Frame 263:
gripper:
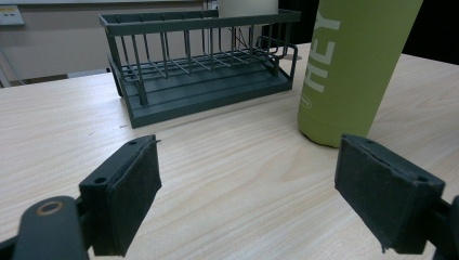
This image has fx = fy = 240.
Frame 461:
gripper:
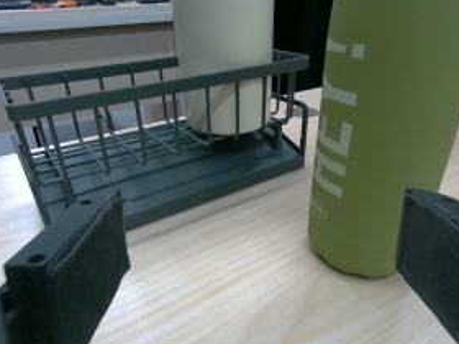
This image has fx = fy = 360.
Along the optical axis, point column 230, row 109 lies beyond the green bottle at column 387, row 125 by 125 millimetres.
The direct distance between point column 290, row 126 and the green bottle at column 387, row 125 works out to 299 millimetres.
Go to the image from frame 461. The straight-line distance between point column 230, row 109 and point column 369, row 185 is 142 millimetres.
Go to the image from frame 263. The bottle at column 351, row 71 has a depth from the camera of 182 millimetres.
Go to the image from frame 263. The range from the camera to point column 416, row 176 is 62 millimetres.
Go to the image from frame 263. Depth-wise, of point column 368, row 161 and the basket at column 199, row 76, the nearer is point column 368, row 161.
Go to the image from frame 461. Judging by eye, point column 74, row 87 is 1474 millimetres from the camera.
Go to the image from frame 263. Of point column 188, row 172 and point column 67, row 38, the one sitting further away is point column 67, row 38.
